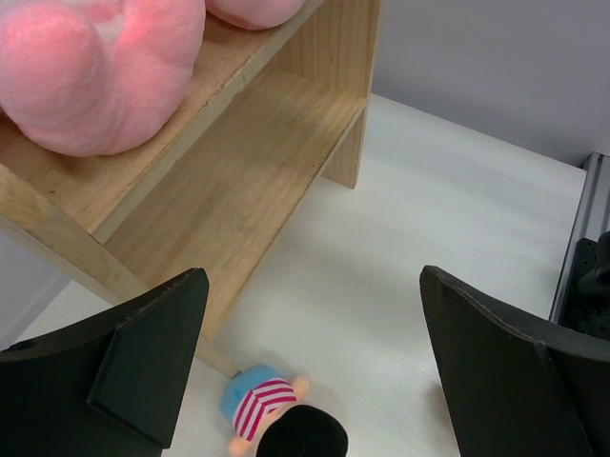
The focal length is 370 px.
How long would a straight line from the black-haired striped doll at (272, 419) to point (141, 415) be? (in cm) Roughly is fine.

I get 39cm.

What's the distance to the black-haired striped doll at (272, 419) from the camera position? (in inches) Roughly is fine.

The black-haired striped doll at (272, 419) sits about 17in away.

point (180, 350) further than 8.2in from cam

No

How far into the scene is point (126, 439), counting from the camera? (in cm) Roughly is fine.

I'd estimate 9cm.

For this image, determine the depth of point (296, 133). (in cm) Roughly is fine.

The camera is 48cm from point (296, 133).

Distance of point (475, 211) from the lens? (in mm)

Point (475, 211) sits about 668mm away.

